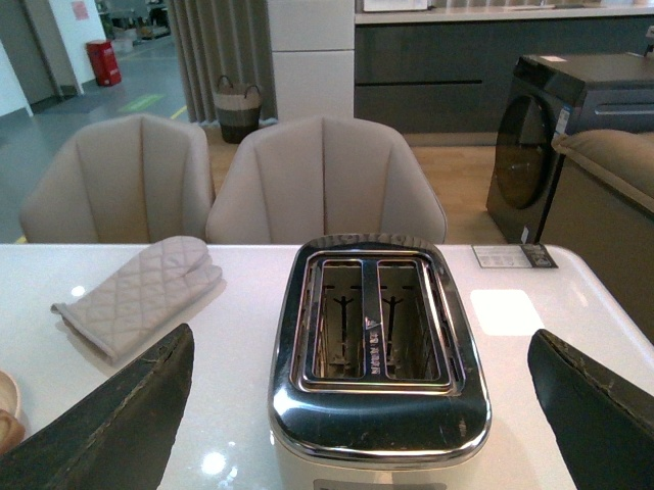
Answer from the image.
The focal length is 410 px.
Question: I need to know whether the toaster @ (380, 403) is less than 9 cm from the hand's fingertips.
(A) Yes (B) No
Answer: (B) No

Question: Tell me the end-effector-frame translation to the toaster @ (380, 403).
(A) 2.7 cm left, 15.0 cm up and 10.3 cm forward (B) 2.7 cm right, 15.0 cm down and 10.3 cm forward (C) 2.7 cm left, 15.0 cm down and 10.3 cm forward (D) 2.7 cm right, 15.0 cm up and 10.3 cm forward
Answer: (B) 2.7 cm right, 15.0 cm down and 10.3 cm forward

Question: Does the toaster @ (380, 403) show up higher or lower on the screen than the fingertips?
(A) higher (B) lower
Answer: (B) lower

